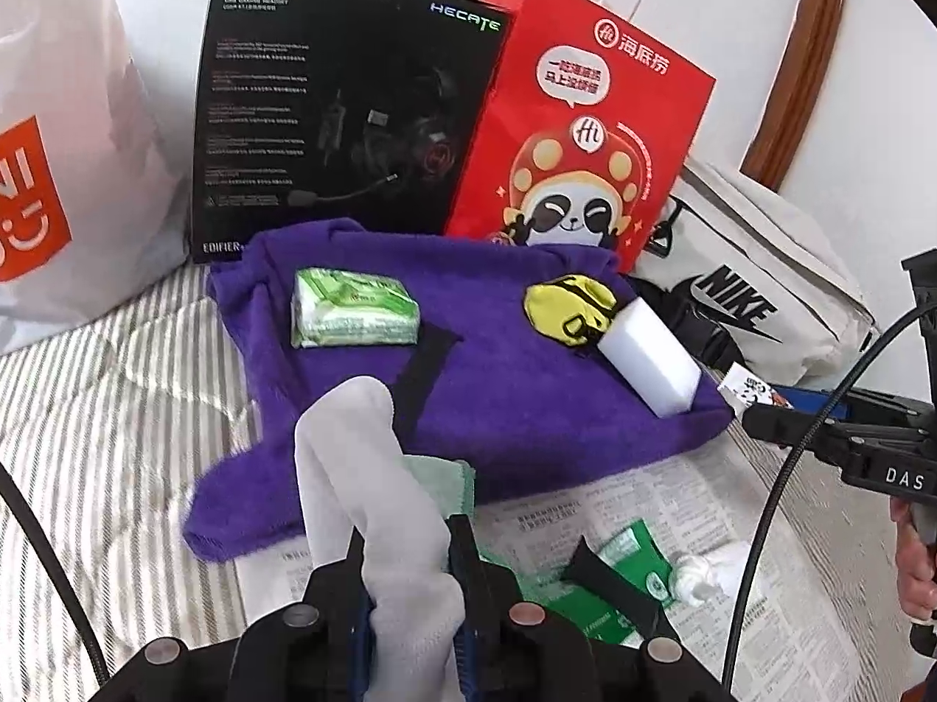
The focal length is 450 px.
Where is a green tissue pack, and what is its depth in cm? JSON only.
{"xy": [341, 308], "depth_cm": 27.2}
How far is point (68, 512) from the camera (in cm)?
17.0
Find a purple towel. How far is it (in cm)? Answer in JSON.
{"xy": [529, 411], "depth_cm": 28.0}
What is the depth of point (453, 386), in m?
0.28
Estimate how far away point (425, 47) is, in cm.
23.9
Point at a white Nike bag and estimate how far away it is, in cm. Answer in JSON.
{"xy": [734, 255], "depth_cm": 37.4}
